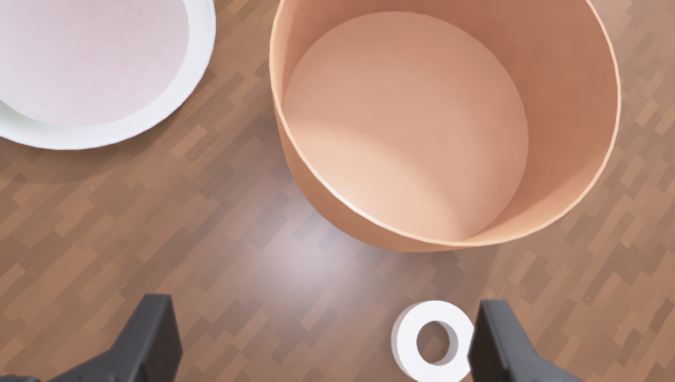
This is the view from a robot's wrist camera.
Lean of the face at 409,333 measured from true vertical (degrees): 90
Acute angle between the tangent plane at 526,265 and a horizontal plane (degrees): 0
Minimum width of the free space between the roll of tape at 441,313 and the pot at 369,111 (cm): 4
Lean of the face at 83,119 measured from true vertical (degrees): 90
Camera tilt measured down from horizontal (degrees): 75
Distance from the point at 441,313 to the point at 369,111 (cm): 17
